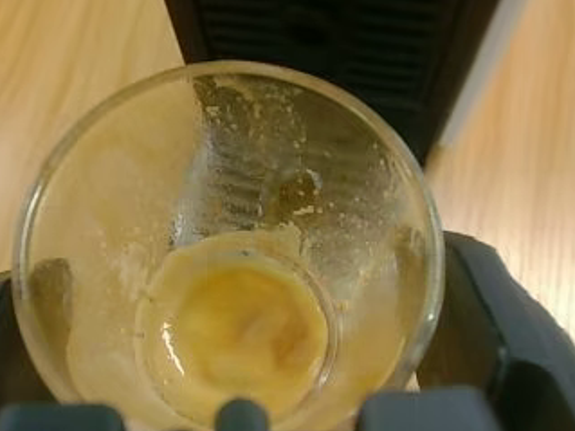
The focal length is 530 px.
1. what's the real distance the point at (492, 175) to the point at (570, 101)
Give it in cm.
Just about 4.7 centimeters.
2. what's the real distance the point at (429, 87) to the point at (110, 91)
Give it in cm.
Just about 15.3 centimeters.
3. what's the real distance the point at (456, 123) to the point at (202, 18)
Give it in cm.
Just about 10.4 centimeters.
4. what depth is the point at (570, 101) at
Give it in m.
Depth: 0.243 meters.
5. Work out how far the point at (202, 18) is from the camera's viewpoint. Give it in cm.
Estimated at 15.7 centimeters.
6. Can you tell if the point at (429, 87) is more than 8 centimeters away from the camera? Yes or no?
yes
